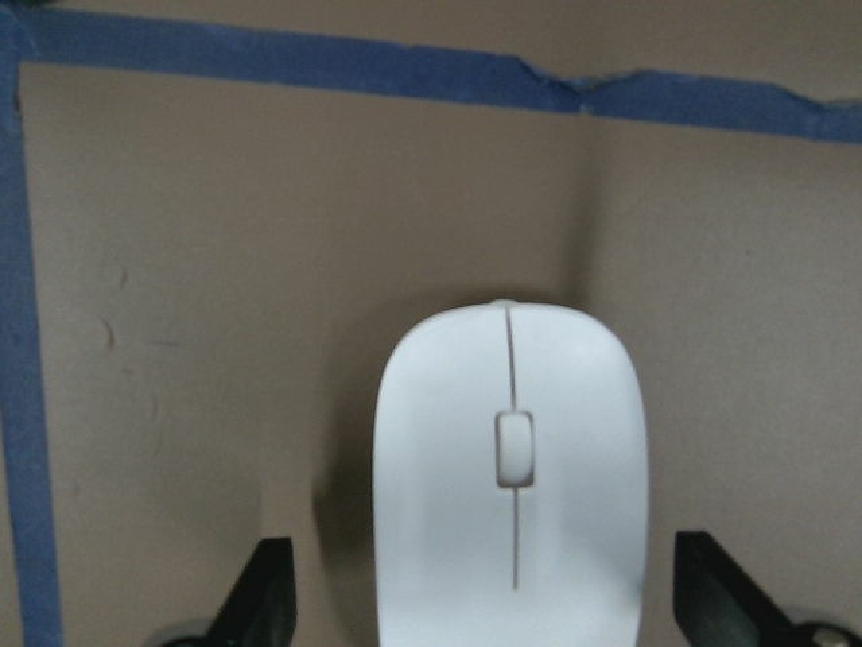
The end effector reaches the mouse with its fingertips after moving 0.2 inches right, 1.2 inches up and 1.1 inches back.
